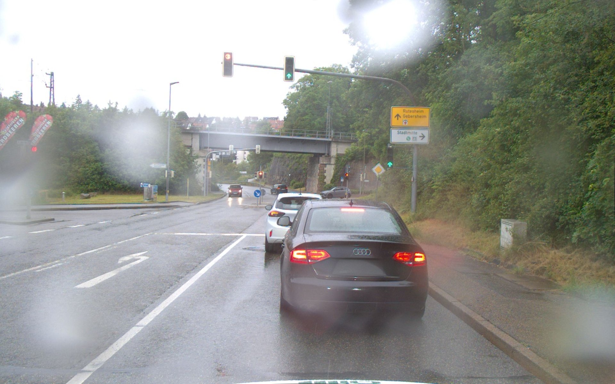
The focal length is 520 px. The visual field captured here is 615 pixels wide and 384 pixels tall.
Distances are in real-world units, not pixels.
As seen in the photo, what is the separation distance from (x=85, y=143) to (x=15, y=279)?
58.8m

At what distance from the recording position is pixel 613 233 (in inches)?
341

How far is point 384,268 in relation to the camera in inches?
217

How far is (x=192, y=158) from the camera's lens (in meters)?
76.1

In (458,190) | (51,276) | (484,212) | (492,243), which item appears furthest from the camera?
(458,190)

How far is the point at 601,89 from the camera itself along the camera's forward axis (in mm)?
9328

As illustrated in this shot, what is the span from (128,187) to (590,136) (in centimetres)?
5686

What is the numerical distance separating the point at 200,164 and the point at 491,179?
66044 millimetres

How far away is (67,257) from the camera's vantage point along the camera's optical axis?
11.4 m

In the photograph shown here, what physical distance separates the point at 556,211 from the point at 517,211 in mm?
2303

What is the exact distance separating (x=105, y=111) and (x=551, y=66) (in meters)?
60.0

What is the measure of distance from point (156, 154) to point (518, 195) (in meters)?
58.1

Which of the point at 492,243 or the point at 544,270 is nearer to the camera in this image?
the point at 544,270

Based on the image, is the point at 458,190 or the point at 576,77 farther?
the point at 458,190

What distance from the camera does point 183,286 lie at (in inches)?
322

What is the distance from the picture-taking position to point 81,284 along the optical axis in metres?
8.16

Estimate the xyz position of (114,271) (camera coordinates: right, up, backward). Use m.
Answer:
(-3.63, -1.45, -9.46)

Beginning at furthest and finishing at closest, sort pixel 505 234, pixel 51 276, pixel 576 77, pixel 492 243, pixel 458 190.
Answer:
pixel 458 190
pixel 492 243
pixel 505 234
pixel 576 77
pixel 51 276

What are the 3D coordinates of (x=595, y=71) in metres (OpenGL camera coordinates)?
(5.57, 2.21, -10.18)

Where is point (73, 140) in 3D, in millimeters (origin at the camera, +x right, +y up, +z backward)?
(-27432, 5255, -59357)

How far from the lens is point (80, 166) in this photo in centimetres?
5867

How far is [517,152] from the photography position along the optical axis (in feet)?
42.2

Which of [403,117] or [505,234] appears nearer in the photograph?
[505,234]
